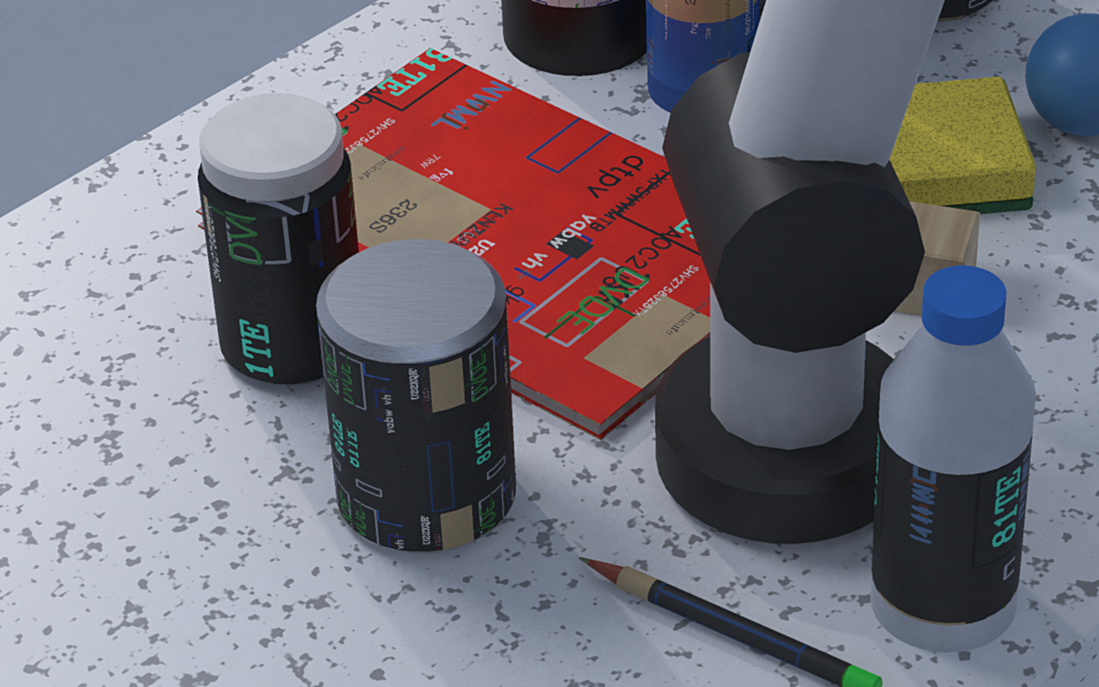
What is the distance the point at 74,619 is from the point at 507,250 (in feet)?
0.902

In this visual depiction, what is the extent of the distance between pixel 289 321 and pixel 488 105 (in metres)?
0.211

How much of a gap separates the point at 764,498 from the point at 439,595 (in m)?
0.135

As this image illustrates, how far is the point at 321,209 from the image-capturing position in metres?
1.289

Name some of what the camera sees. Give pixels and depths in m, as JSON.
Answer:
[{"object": "jar", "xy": [274, 229], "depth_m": 1.286}, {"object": "pen", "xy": [736, 626], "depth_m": 1.219}]

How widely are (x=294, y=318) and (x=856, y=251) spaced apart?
263 mm

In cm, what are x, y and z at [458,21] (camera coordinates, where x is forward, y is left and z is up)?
(155.3, 4.5, 15.9)

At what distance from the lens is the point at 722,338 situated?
123.9 cm

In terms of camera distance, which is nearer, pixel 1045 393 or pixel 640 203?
pixel 1045 393

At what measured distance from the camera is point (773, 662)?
1.215 meters

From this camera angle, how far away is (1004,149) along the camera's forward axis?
1.417 meters

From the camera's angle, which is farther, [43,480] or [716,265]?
[43,480]

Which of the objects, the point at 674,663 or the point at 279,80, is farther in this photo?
the point at 279,80

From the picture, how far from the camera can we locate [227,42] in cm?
320.5

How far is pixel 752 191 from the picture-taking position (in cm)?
116.4

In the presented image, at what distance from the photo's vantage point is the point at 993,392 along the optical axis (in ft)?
3.750

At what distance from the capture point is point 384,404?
1212mm

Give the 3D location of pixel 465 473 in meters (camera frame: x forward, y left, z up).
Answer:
(1.240, 0.033, -0.051)
